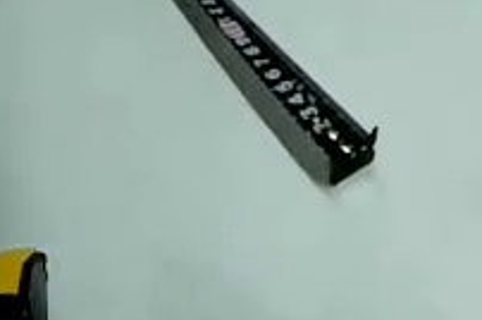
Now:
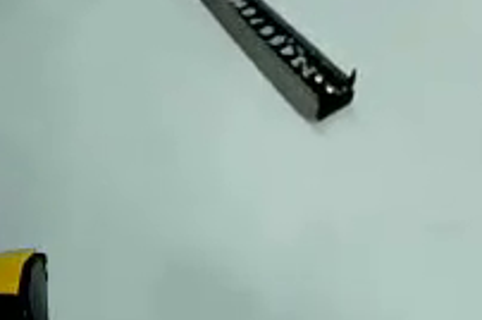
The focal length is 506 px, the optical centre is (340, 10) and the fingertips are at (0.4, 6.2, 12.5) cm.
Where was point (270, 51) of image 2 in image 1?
[276, 100]
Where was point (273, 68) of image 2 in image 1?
[279, 120]
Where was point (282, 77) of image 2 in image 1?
[290, 132]
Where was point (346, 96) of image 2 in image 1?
[365, 156]
